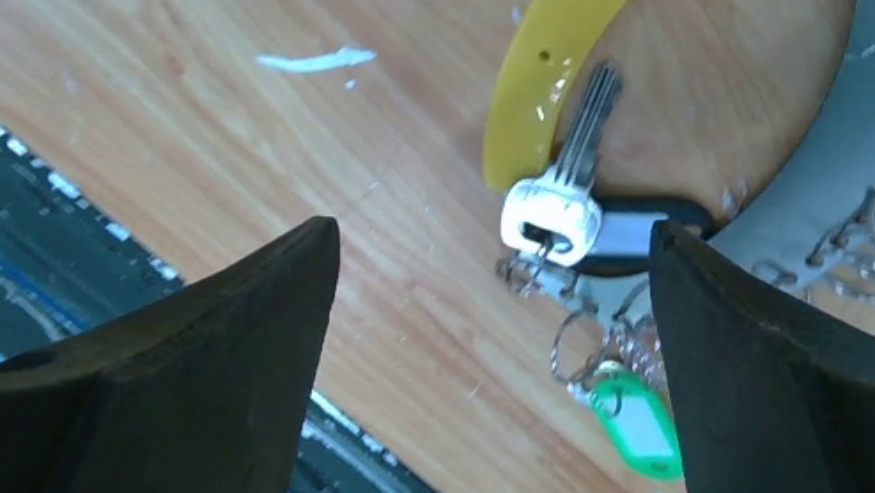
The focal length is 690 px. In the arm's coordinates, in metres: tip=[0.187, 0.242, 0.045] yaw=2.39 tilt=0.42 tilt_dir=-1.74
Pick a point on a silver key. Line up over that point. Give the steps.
Silver key: at (551, 213)
Spot straight below the gripper: (522, 168)
Gap right in the image ~ 0.010 m
Gap up in the image ~ -0.009 m
Image right, in the arm's axes = (cos(yaw), sin(yaw)) = (cos(2.39), sin(2.39)) = (-0.731, 0.683)
Image up, in the arm's axes = (-sin(yaw), cos(yaw)) = (-0.683, -0.731)
Move = gap right * image right + gap up * image up = 0.010 * (-0.731, 0.683) + (-0.009) * (-0.683, -0.731) = (-0.001, 0.013) m
New position = tip + move = (0.187, 0.242) + (-0.001, 0.013) = (0.186, 0.255) m
Length of the move = sqrt((-0.001)**2 + 0.013**2) = 0.013 m
Lined up to begin with (within 0.02 m)? 0.013 < 0.02, so yes
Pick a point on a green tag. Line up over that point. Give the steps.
Green tag: at (629, 408)
Spot straight below the gripper: (522, 168)
Gap right in the image ~ 0.034 m
Gap up in the image ~ -0.083 m
Image right, in the arm's axes = (cos(yaw), sin(yaw)) = (cos(2.39), sin(2.39)) = (-0.731, 0.683)
Image up, in the arm's axes = (-sin(yaw), cos(yaw)) = (-0.683, -0.731)
Move = gap right * image right + gap up * image up = 0.034 * (-0.731, 0.683) + (-0.083) * (-0.683, -0.731) = (0.032, 0.084) m
New position = tip + move = (0.187, 0.242) + (0.032, 0.084) = (0.219, 0.326) m
Length of the move = sqrt(0.032**2 + 0.084**2) = 0.090 m
Lined up to begin with (within 0.02 m)? 0.090 >= 0.02, so no
